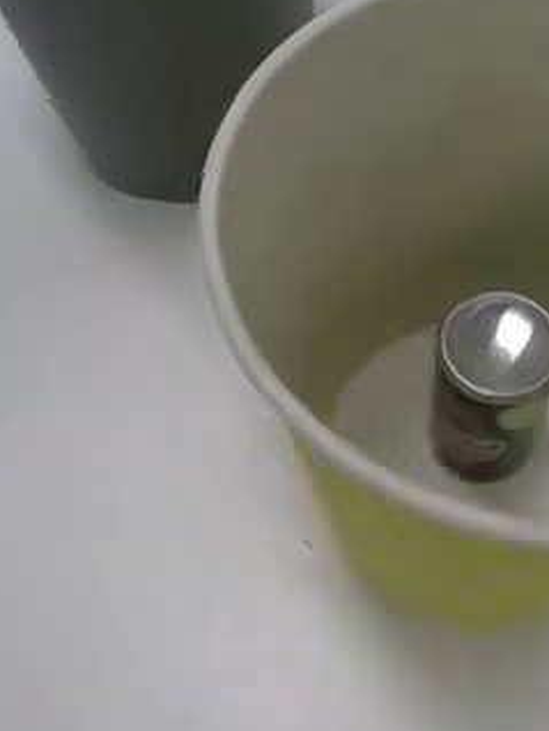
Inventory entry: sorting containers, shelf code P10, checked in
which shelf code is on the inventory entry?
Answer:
The shelf code is P10.
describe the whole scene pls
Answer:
The view looks down into a round container that is yellow-green outside with a pale rim, and a dark can stands on its floor. A dark grey container is at the upper left, partly out of frame. The area around them is plain and white, and the image is a bit blurry.
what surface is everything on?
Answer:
Plain white surface
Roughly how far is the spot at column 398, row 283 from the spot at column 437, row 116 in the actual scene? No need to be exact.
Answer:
109 mm
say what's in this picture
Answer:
A dark can with a shiny metal end stands inside a yellow-green round container, with a dark grey container behind it.
